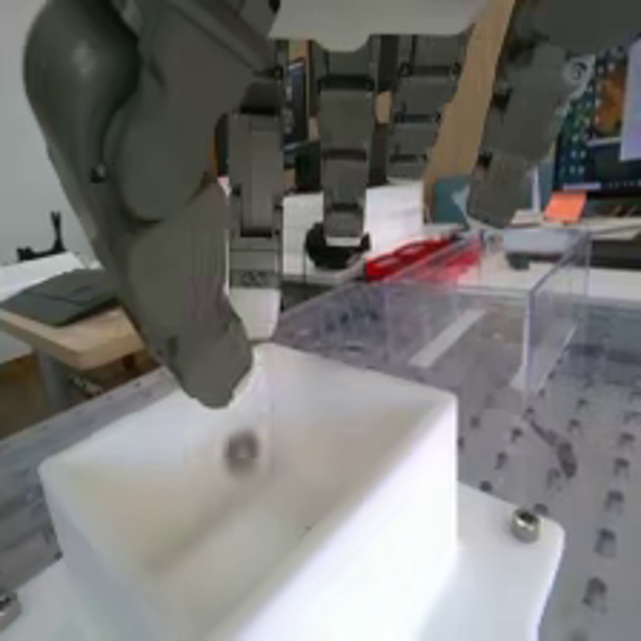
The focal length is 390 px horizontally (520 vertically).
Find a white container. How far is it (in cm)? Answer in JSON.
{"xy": [344, 525], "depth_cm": 10.2}
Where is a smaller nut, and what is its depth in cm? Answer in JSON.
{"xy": [525, 525], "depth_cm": 15.1}
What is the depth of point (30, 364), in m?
2.602
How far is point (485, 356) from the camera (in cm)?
29.7
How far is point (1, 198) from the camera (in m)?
2.392
